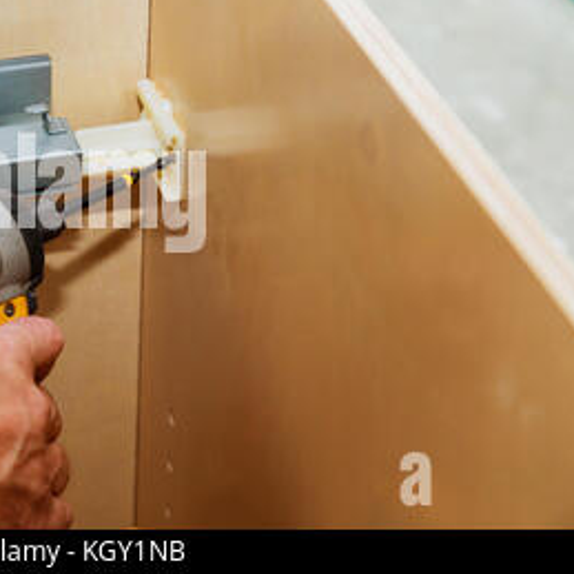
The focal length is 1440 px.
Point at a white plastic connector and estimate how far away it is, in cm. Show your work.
Pixel: (138, 142)
Endpoints: (83, 156), (182, 129)
Span in pixels = √((182 − 83)² + (156 − 129)²) = 103 px
True span ≈ 5.4 cm
Depth = focal length × true span ÷ span in pixels = 1440 × 5.4 ÷ 103 = 75.5 cm
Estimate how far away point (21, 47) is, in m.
0.744
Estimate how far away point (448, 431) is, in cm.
50.6
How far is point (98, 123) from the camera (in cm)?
78.3
